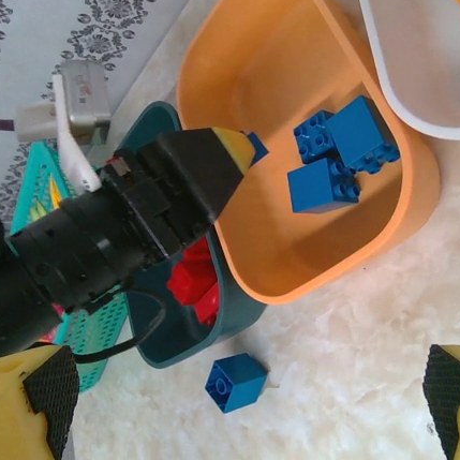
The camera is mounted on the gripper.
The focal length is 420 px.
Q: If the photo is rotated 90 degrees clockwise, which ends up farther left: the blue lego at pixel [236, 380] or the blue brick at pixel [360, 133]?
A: The blue lego
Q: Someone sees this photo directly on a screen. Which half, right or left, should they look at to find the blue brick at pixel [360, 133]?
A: Right
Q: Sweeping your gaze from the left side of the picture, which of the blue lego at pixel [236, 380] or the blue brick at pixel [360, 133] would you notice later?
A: The blue brick
